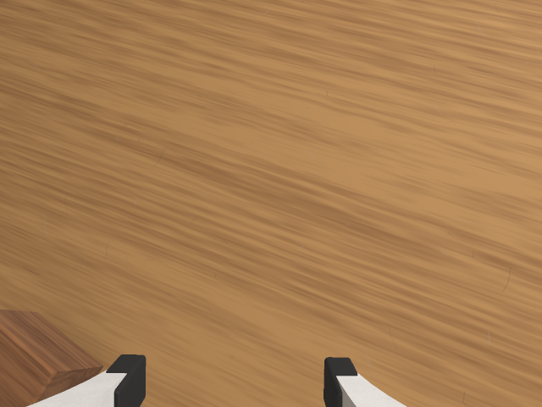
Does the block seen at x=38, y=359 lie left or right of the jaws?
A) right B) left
B
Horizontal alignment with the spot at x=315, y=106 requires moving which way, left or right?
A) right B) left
A
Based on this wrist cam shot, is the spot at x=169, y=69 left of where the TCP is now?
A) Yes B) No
A
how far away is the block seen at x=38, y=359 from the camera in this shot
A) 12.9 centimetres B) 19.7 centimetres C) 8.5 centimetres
B
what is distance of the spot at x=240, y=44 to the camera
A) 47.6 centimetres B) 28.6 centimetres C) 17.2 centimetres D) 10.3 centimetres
B
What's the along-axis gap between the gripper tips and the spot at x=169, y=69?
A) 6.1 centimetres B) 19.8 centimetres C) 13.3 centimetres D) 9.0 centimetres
C
